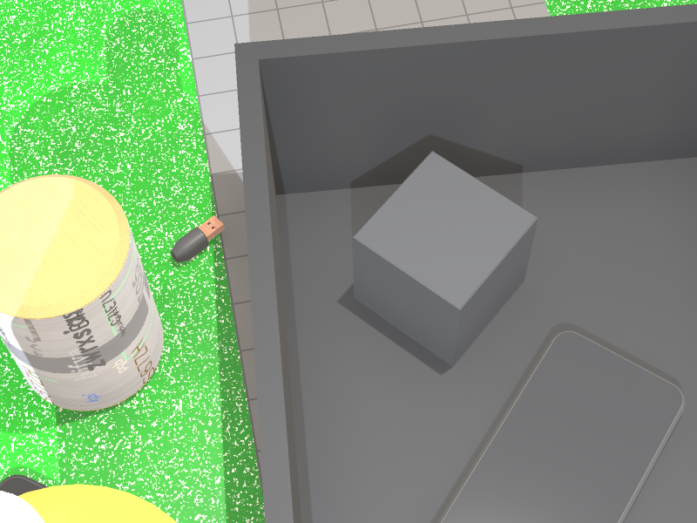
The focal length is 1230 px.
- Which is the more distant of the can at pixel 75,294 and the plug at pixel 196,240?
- The plug
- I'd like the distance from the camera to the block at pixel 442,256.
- 58.1cm
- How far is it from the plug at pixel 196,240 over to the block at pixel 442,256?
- 14.4cm
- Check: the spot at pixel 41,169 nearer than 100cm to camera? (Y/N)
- Y
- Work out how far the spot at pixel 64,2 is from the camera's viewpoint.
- 75.3cm
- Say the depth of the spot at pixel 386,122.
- 62.7cm
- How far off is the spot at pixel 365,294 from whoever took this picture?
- 62.8cm
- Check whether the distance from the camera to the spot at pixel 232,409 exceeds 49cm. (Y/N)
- Y
